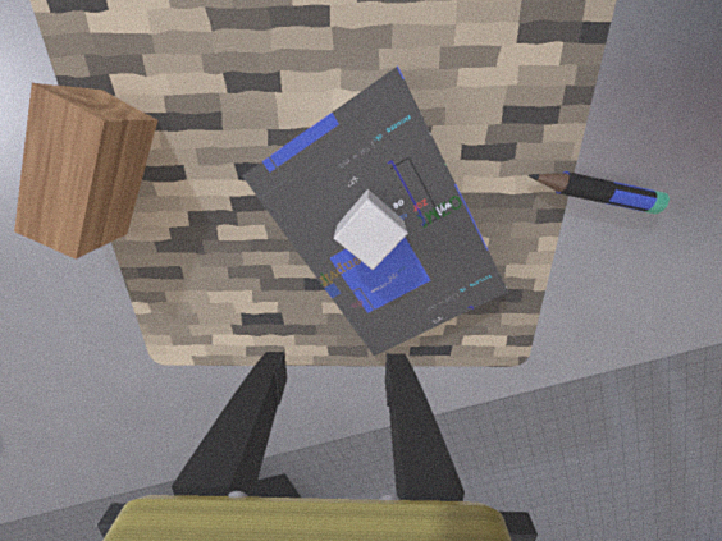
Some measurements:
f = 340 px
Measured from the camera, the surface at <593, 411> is 1.192 m away.
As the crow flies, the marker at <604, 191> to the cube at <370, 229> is 0.173 m.
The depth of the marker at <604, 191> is 0.252 m.
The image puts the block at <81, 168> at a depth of 0.210 m.
